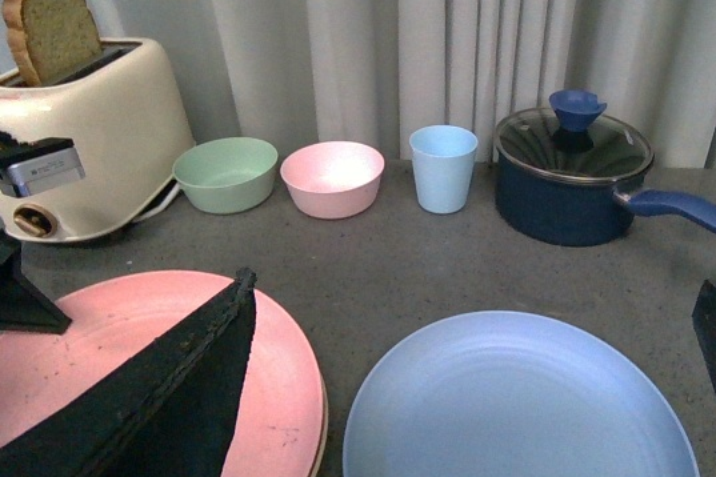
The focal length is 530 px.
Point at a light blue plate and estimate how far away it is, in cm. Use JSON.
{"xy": [519, 409], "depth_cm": 38.5}
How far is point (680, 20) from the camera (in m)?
0.625
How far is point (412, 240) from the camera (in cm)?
56.5
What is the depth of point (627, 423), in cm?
36.8
